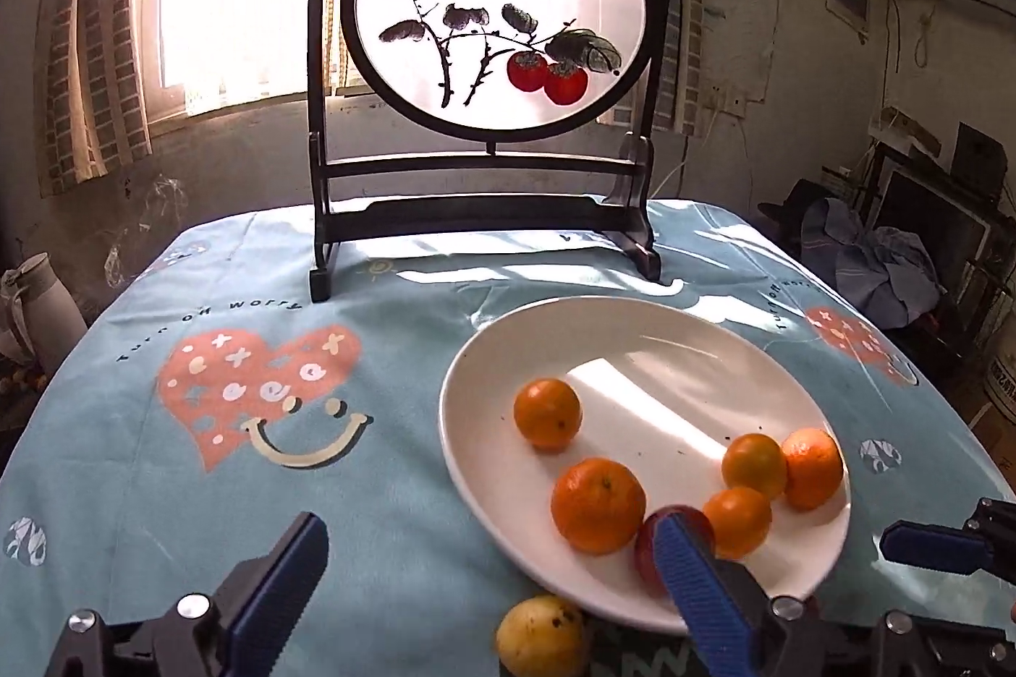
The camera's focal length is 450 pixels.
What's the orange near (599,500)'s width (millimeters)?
43 millimeters

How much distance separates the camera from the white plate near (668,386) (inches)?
11.8 inches

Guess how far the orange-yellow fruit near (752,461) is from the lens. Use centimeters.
21.0 centimeters

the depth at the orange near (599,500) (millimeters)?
187 millimeters

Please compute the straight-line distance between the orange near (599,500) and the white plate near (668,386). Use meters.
0.147 meters

